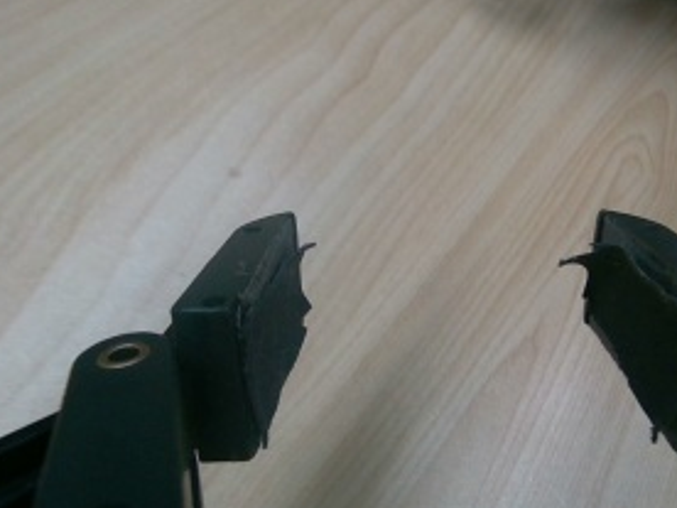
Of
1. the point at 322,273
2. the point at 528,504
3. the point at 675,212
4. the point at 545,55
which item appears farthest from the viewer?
the point at 545,55

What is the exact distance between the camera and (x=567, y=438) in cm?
15.0

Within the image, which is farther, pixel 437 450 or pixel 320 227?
pixel 320 227

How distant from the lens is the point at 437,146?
0.20m

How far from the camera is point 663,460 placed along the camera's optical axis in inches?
5.88

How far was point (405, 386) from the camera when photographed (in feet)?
0.51

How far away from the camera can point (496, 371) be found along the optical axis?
6.27 inches

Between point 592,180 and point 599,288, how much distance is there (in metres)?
0.12

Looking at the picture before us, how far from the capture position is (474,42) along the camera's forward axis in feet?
0.79

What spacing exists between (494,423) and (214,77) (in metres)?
0.16

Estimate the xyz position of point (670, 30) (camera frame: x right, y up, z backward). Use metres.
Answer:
(0.182, 0.123, -0.271)

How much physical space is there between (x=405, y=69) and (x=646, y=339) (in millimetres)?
171

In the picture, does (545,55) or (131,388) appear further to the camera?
(545,55)

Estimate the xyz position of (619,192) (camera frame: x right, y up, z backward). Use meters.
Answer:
(0.114, 0.025, -0.203)

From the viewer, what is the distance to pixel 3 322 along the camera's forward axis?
6.01 inches

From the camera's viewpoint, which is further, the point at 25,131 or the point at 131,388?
the point at 25,131

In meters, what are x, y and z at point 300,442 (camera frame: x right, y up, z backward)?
(-0.010, -0.050, -0.143)

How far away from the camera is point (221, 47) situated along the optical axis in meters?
0.22

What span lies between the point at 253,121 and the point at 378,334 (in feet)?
0.30

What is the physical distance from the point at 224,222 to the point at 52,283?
5.0cm

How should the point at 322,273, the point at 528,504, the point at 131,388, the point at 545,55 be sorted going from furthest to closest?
1. the point at 545,55
2. the point at 322,273
3. the point at 528,504
4. the point at 131,388

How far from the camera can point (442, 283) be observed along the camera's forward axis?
173 mm

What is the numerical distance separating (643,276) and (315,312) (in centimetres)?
10.0
